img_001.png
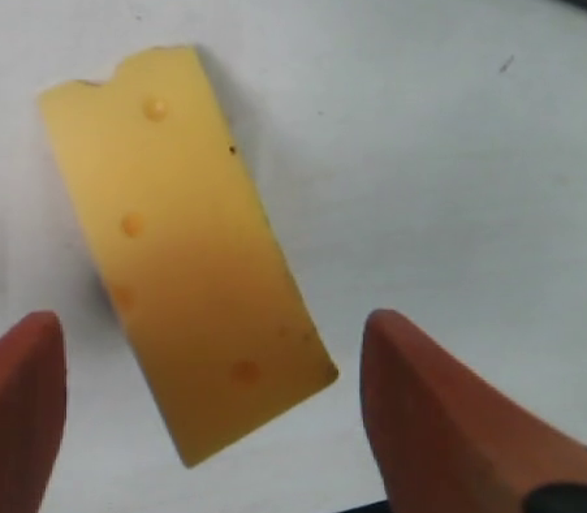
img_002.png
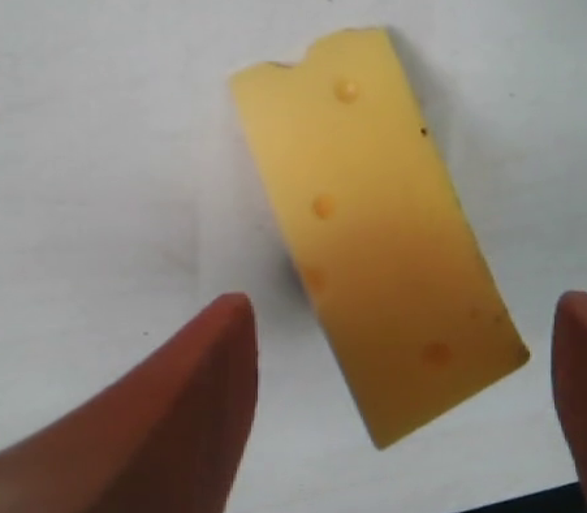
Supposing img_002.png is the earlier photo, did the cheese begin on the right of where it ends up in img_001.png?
yes
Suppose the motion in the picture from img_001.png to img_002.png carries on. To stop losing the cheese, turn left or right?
right
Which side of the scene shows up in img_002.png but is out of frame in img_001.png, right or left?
left
